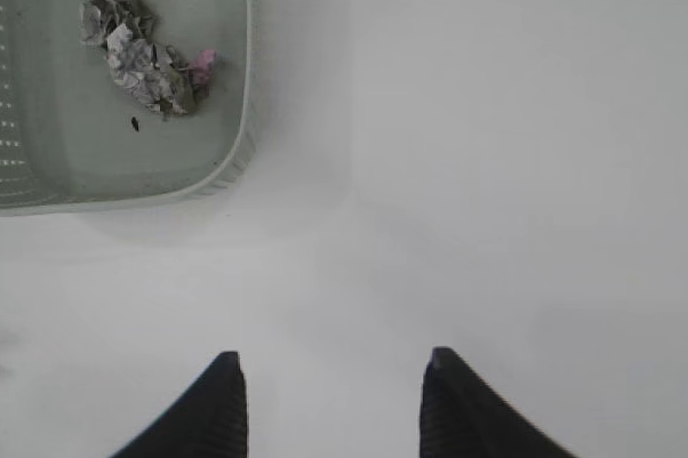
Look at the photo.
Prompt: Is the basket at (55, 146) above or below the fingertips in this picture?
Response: above

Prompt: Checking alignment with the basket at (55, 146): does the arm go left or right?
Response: left

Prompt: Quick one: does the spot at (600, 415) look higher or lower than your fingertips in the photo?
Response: lower

